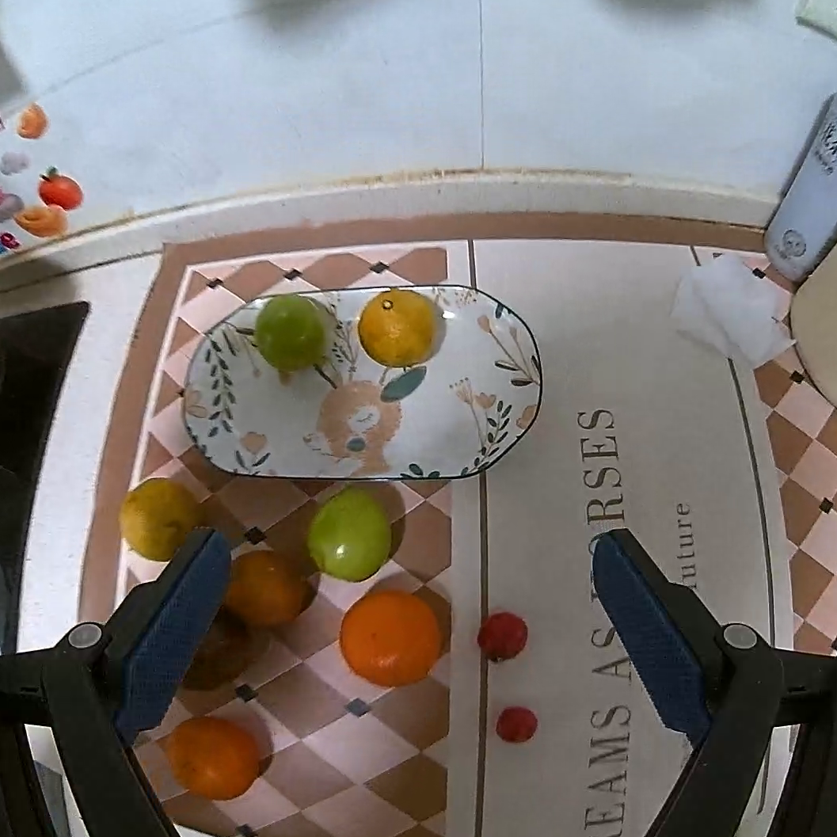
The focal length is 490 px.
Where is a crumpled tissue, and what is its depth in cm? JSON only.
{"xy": [727, 313], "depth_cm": 36.3}
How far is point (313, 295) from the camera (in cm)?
39.4
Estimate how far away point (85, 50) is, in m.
0.257
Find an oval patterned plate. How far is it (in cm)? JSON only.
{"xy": [477, 416], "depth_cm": 35.3}
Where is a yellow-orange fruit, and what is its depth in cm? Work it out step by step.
Position in the image: (400, 326)
Endpoints: (358, 322), (441, 334)
Size in the image = sqrt((441 - 358)^2 + (334 - 322)^2) = 84 px
Physical size: about 6.0 cm
Distance from the camera = focal length * physical size / size in the image = 490 * 6.0 / 84 = 35.0 cm
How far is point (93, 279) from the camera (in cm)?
48.5
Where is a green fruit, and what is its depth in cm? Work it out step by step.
Position in the image: (291, 332)
Endpoints: (291, 294), (291, 371)
Size in the image = 371 - 294 = 77 px
Physical size: about 5.8 cm
Distance from the camera = focal length * physical size / size in the image = 490 * 5.8 / 77 = 36.9 cm
